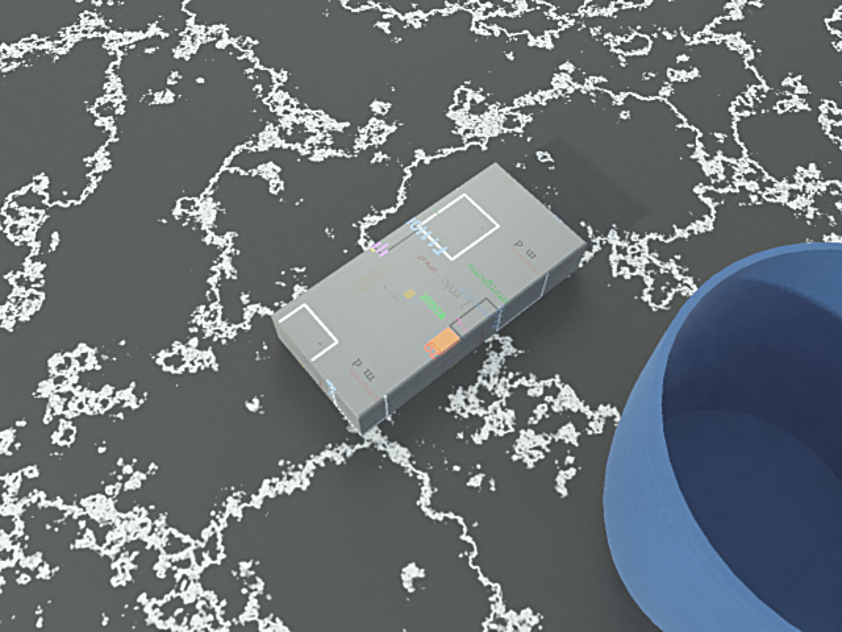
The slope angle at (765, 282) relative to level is 89°.
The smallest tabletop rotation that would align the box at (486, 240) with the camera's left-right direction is 40°.
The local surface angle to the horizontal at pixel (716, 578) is 89°.
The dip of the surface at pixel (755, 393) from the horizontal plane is 77°.
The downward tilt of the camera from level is 62°.
